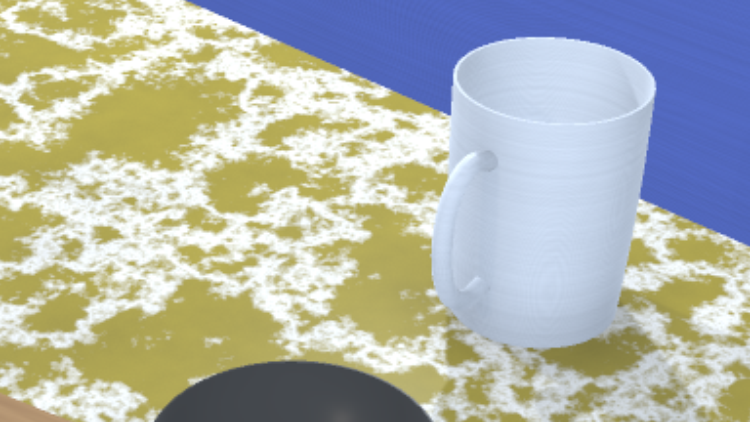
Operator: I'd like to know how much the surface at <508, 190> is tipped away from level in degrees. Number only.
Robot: 89
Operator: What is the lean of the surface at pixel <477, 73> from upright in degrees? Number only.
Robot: 0
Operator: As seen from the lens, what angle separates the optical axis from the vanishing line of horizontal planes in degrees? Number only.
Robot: 30
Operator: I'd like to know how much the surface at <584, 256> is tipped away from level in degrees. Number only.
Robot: 88
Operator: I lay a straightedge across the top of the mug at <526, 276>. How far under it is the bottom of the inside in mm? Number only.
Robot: 123
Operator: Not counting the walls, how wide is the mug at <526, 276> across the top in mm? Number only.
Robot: 94
